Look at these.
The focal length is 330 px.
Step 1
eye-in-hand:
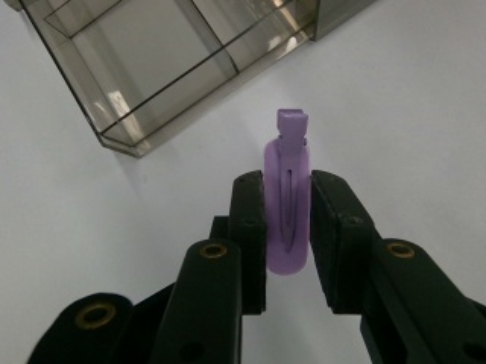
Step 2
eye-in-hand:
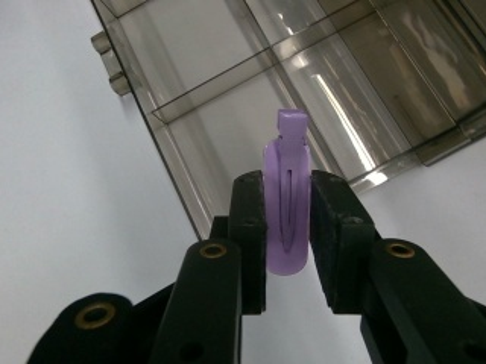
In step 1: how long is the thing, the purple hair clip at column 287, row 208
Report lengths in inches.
~1.8 inches

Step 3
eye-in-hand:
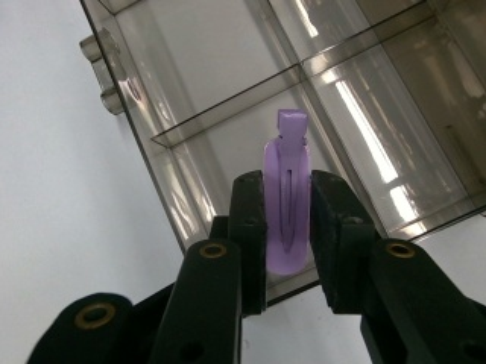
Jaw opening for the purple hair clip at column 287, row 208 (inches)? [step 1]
~0.5 inches

